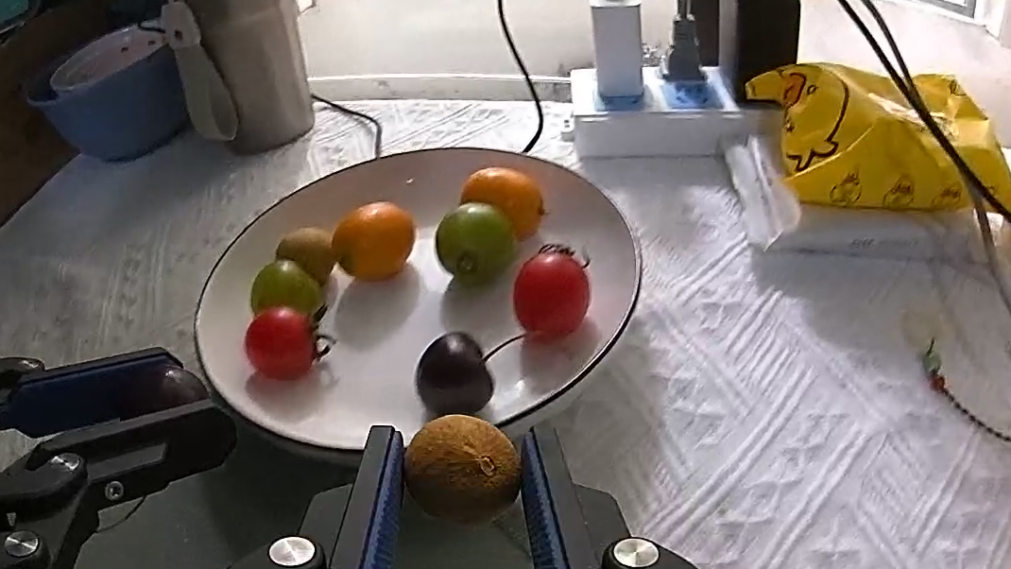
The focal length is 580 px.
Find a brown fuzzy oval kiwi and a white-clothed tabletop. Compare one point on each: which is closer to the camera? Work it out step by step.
Brown fuzzy oval kiwi: pixel (464, 471), depth ≈ 11.3 cm
White-clothed tabletop: pixel (799, 475), depth ≈ 16.2 cm
Depths: 11.3 < 16.2
Closer to the camera: brown fuzzy oval kiwi
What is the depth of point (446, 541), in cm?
17.0
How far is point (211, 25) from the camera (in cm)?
31.2
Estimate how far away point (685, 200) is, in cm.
27.8
